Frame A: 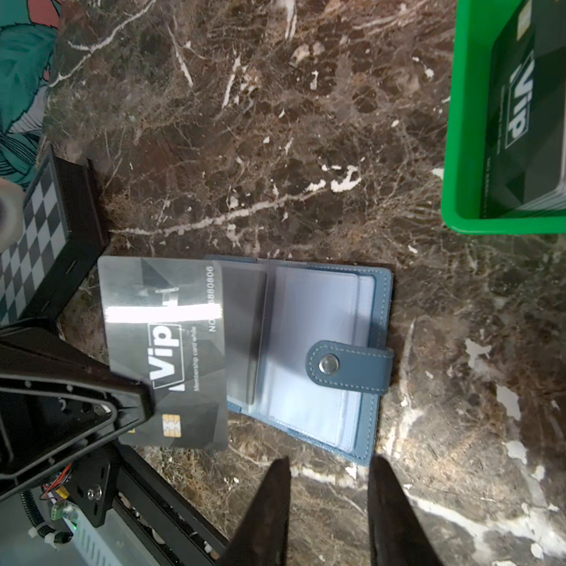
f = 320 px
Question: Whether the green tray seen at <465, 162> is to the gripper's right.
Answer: yes

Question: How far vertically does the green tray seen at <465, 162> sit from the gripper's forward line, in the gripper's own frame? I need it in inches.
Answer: up by 2.9 inches

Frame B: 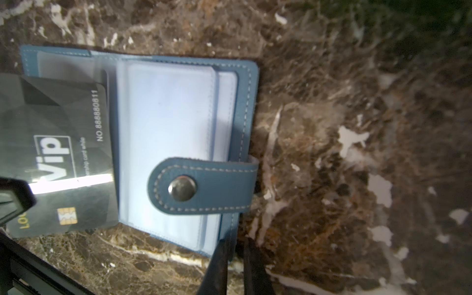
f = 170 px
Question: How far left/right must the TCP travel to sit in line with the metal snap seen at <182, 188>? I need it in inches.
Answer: left by 0.7 inches

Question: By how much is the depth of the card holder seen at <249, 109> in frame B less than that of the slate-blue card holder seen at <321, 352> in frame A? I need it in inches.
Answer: 3.2 inches

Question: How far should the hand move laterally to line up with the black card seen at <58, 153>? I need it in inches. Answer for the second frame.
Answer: left by 3.8 inches

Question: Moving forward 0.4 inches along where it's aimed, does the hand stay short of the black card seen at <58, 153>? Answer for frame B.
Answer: yes

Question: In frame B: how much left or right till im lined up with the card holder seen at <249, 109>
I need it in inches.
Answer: right by 0.3 inches

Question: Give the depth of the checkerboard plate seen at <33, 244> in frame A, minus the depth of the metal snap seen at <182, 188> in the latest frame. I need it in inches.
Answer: 12.0 inches

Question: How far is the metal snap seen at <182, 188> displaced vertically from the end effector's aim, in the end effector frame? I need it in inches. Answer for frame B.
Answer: up by 1.9 inches

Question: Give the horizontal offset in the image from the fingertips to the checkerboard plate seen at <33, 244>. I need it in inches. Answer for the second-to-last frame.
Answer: left by 13.2 inches

